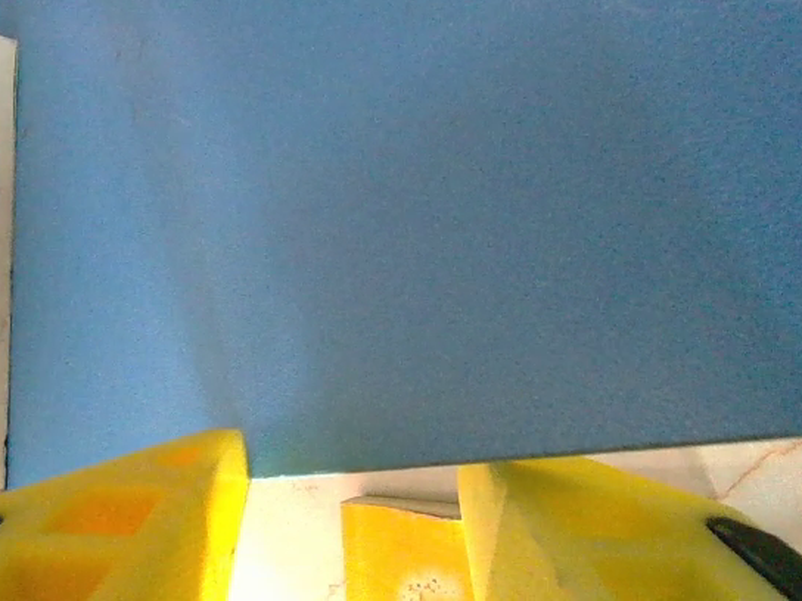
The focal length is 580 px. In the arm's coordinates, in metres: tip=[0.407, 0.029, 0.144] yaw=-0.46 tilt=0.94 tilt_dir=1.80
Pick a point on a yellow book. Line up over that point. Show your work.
Yellow book: at (403, 545)
Going straight down, the gripper lands at: (351, 454)
Gap right in the image ~ -0.074 m (measured parallel to the ground, though from here the point appears right of the landing spot)
Gap up in the image ~ -0.052 m
Image right, in the arm's axes = (cos(yaw), sin(yaw)) = (cos(-0.46), sin(-0.46)) = (0.896, -0.444)
Image up, in the arm's axes = (-sin(yaw), cos(yaw)) = (0.444, 0.896)
Move = gap right * image right + gap up * image up = -0.074 * (0.896, -0.444) + (-0.052) * (0.444, 0.896) = (-0.089, -0.014) m
Goal = tip + move = (0.407, 0.029) + (-0.089, -0.014) = (0.318, 0.015) m
Distance to move = sqrt((-0.089)**2 + (-0.014)**2) = 0.090 m
Lined up before moving (within 0.02 m)? 0.090 >= 0.02, so no
